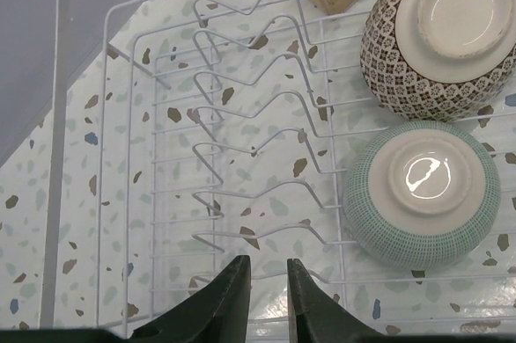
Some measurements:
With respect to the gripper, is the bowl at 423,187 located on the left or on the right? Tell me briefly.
To center on the bowl at 423,187, the arm must translate right.
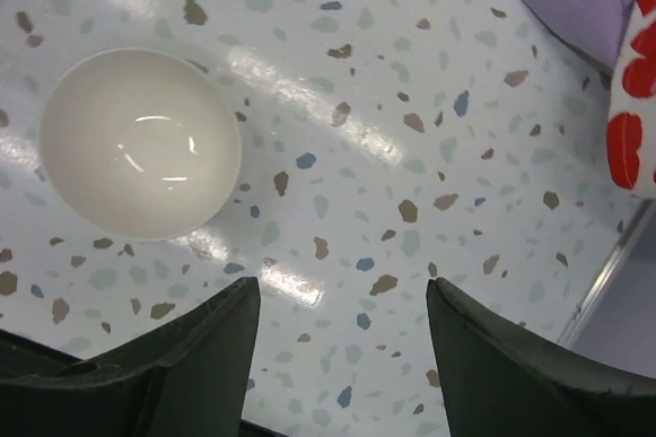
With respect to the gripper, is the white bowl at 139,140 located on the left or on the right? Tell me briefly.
To center on the white bowl at 139,140, the arm must translate left.
